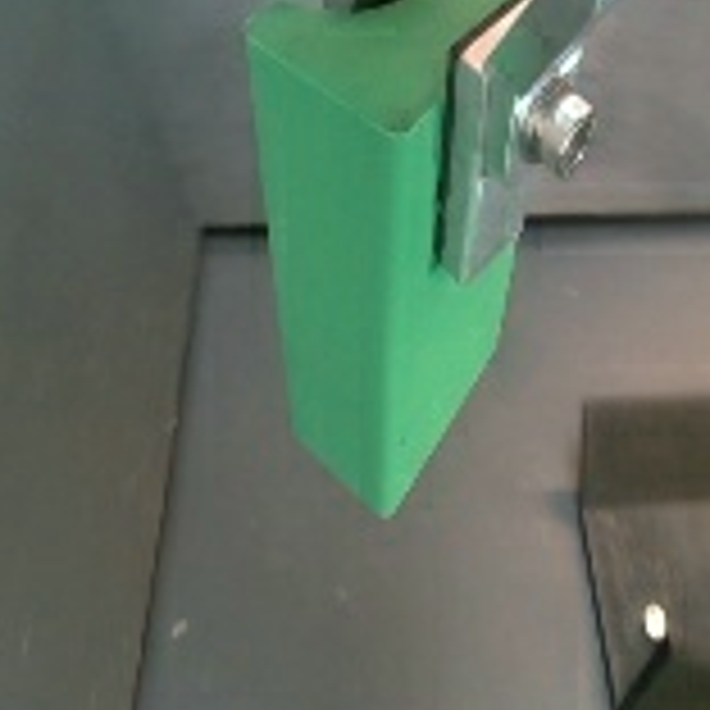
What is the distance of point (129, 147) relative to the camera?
40.6 centimetres

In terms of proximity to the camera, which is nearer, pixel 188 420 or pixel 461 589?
pixel 461 589

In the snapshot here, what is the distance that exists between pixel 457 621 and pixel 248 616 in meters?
0.097

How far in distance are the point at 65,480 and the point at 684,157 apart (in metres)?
0.371

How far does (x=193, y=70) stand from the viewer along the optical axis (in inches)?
16.65

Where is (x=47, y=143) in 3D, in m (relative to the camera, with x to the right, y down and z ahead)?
(-0.155, -0.080, 0.362)

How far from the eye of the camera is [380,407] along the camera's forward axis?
164 mm

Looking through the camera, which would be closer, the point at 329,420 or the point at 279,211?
the point at 279,211

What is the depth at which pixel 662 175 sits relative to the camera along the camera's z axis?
42.7 cm

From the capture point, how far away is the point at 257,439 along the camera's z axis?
1.233 feet

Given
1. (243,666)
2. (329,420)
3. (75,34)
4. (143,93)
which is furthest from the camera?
(143,93)

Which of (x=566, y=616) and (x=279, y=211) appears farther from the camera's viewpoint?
(x=566, y=616)

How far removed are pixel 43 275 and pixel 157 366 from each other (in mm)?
66

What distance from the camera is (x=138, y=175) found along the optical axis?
0.407 meters

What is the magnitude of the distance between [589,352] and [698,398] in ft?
0.229

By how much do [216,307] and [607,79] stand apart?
255 mm

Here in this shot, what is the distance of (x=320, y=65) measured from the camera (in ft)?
0.400

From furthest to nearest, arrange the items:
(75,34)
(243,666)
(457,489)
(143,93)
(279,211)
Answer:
(143,93)
(75,34)
(457,489)
(243,666)
(279,211)

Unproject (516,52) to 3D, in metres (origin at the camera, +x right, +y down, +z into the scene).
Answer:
(0.026, -0.036, 0.111)

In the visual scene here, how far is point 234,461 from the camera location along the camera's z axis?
37.0 centimetres

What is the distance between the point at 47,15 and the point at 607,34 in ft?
1.049

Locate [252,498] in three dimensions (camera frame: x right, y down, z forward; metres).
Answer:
(-0.051, 0.054, 0.360)

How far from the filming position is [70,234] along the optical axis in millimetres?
356
